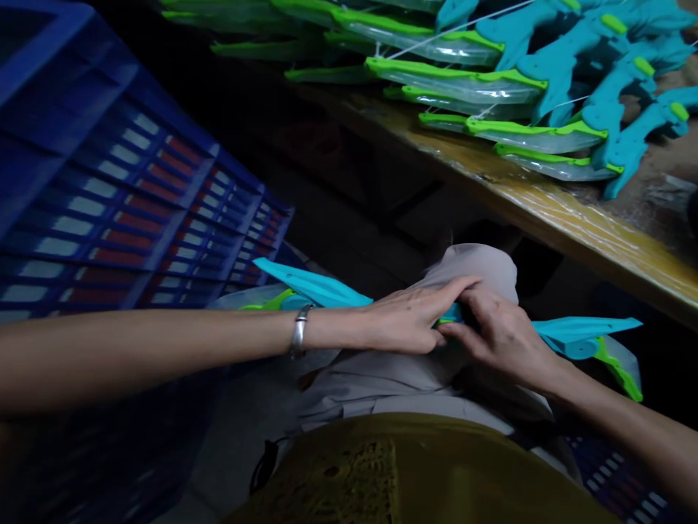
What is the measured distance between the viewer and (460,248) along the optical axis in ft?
1.164

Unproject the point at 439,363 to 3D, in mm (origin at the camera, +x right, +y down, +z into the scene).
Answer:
(114, 176, 281)

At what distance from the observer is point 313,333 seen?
0.637 feet

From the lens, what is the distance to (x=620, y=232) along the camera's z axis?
0.713ft

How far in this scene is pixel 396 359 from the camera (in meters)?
0.292

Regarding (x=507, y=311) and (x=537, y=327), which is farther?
(x=537, y=327)

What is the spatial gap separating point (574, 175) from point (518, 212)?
0.299 feet

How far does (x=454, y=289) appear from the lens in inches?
8.56

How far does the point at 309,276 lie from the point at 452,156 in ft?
0.972

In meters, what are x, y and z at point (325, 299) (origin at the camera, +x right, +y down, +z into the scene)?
(-0.021, 0.053, 0.266)

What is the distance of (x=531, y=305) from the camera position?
2.615 feet

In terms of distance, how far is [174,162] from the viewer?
0.416 m

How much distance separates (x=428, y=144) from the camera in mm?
329

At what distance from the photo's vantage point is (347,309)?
216 millimetres

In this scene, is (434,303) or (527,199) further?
(527,199)

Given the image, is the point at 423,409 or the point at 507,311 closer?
the point at 507,311

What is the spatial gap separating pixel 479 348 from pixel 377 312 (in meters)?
0.107

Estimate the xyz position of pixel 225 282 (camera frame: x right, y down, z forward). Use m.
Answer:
(-0.215, 0.051, 0.535)

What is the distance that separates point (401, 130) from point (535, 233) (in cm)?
29.2

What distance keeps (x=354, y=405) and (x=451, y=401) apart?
0.388 feet

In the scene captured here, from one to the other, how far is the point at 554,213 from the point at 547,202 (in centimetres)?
2.4
